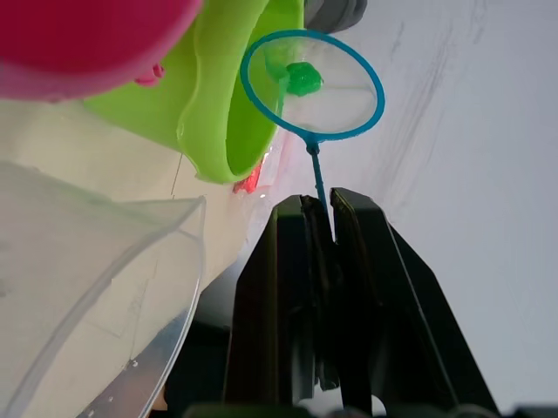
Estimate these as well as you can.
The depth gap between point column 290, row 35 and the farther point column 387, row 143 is 57.2 centimeters.
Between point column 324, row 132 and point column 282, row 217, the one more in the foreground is point column 282, row 217.
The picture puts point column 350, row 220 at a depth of 7.0 centimeters.
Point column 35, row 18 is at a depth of 10.9 centimeters.
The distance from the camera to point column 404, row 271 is 6.2 centimeters.
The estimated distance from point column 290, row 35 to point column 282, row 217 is 14.5 centimeters.
